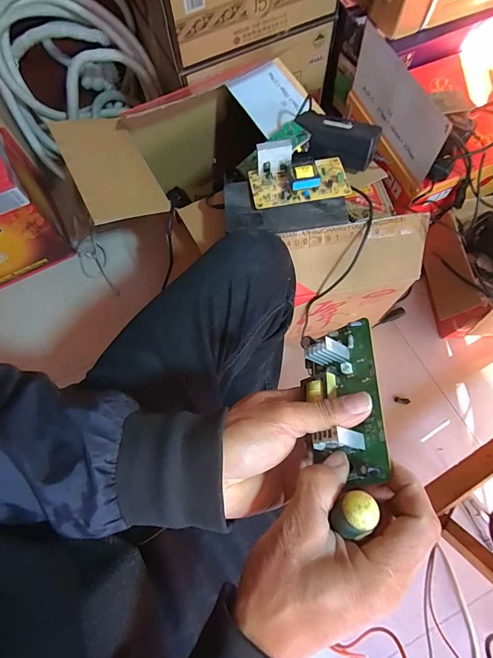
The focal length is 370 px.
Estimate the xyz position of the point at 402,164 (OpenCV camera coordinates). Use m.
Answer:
(0.286, -0.300, 0.678)

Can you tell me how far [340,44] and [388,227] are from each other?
57.8 cm

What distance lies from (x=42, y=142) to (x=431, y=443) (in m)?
1.223

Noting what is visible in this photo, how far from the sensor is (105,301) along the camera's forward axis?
3.132ft

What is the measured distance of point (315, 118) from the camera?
0.675 m

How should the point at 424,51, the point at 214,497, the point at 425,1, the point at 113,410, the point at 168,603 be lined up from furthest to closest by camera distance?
the point at 424,51 → the point at 425,1 → the point at 168,603 → the point at 113,410 → the point at 214,497

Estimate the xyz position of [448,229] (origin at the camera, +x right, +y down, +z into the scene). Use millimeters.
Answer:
(409, -202, 751)

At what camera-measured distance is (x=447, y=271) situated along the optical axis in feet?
2.519

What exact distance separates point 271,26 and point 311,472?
0.905 metres

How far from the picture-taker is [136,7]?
2.827ft

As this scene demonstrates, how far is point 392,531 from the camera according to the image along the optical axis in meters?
0.218

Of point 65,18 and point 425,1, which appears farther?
point 65,18

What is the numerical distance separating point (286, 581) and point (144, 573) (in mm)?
163

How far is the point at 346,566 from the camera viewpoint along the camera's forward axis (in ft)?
0.685

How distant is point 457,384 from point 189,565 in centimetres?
72.3

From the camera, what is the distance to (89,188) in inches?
25.89

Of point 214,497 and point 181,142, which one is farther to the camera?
point 181,142

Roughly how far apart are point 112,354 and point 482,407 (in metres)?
0.796

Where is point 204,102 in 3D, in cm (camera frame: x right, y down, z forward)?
(-9.5, -51.0, 83.3)

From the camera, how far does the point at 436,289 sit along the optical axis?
0.797 m

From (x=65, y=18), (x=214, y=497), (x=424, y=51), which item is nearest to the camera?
(x=214, y=497)

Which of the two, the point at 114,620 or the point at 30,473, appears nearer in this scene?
the point at 30,473

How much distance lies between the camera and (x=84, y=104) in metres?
1.099
